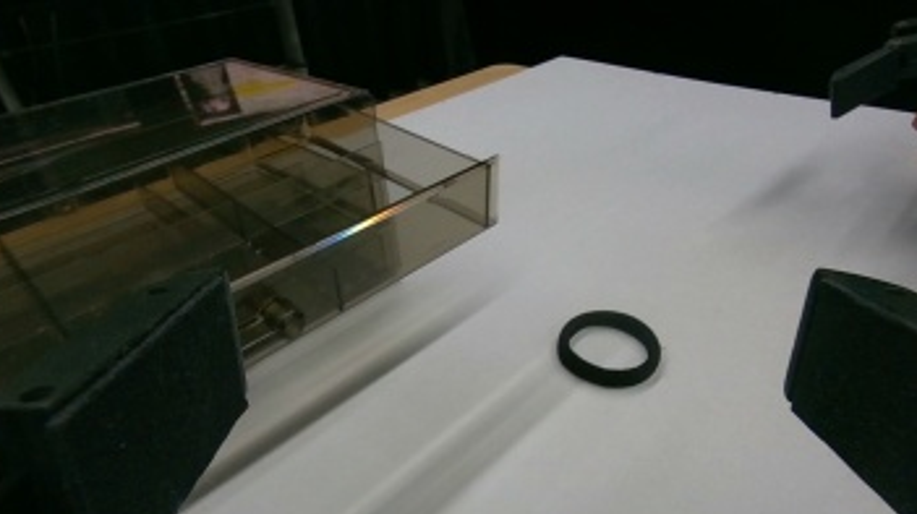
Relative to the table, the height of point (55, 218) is 9.6 cm.
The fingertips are 11.1 cm off the table.
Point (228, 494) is 0.0 cm above the table.
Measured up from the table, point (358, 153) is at 8.4 cm.
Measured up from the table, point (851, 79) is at 8.3 cm.
